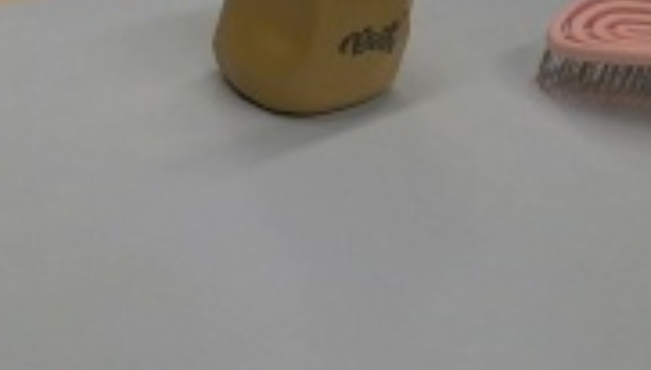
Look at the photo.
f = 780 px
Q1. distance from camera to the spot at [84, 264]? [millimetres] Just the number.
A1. 234

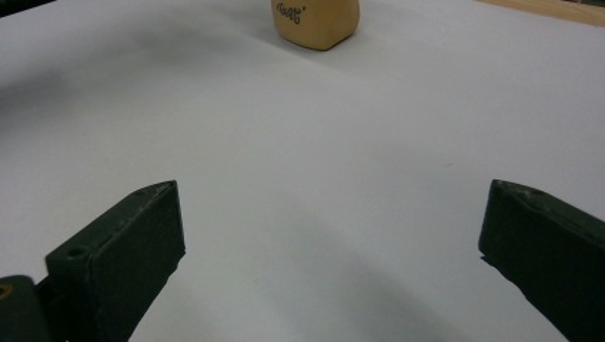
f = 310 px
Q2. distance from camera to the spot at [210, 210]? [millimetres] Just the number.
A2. 180

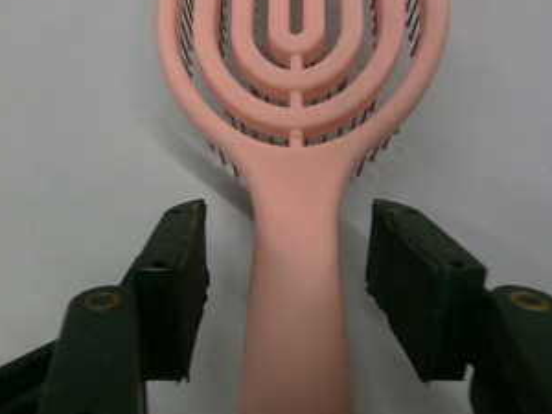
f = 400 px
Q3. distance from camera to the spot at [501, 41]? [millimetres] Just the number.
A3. 141

